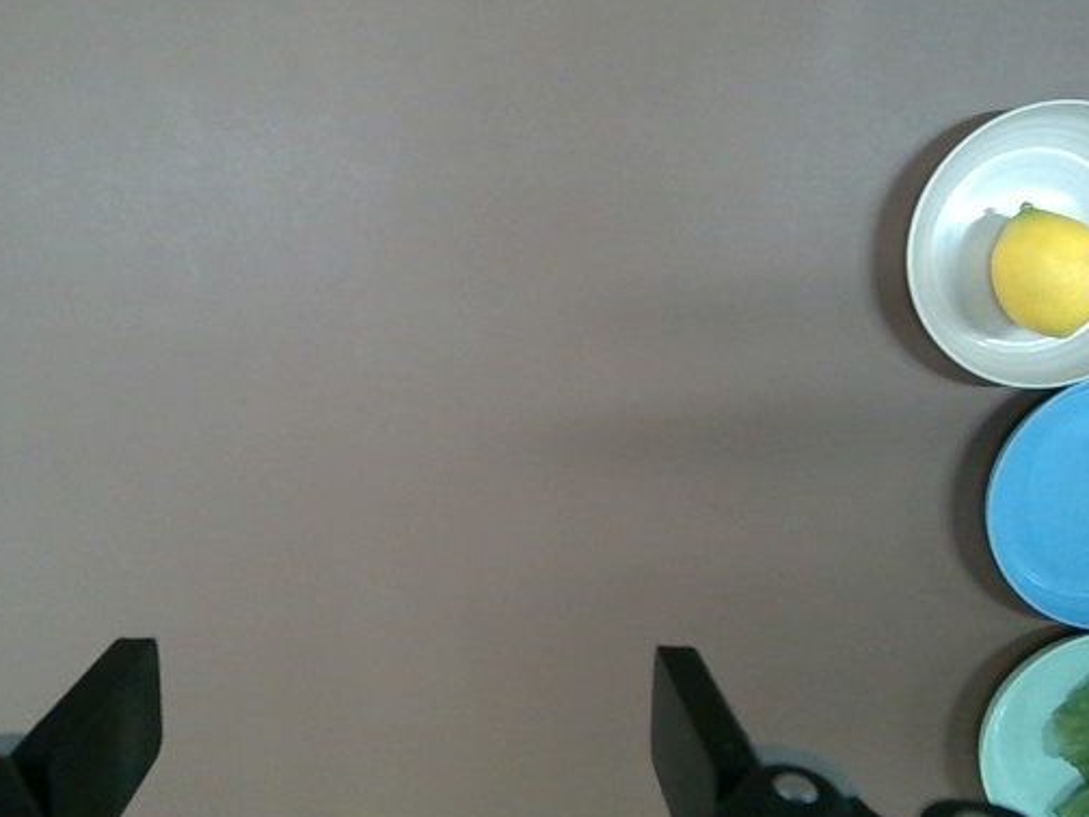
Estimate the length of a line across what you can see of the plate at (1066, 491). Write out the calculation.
Physical span ≈ 17.2 cm
Edges: (1065, 390), (1065, 621)
Apparent span = 621 - 390 = 231 px
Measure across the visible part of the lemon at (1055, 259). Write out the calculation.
Physical span ≈ 7.5 cm
Edges: (1032, 330), (1069, 219)
Apparent span = √((1069 - 1032)² + (330 - 219)²) = 117 px
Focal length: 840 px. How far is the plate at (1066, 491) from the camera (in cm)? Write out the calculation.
Depth = focal length · physical span / apparent span = 840 · 17.2 / 231 = 62.5 cm
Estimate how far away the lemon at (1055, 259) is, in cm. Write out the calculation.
Depth = focal length · physical span / apparent span = 840 · 7.5 / 117 = 53.8 cm
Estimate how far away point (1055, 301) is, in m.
0.54
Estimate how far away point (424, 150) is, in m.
0.59
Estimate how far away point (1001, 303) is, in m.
0.57
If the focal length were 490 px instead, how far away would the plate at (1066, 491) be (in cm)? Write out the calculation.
Depth = focal length · physical span / apparent span = 490 · 17.2 / 231 = 36.5 cm
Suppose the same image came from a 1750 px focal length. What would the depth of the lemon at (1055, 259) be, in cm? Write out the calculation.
Depth = focal length · physical span / apparent span = 1750 · 7.5 / 117 = 112.2 cm
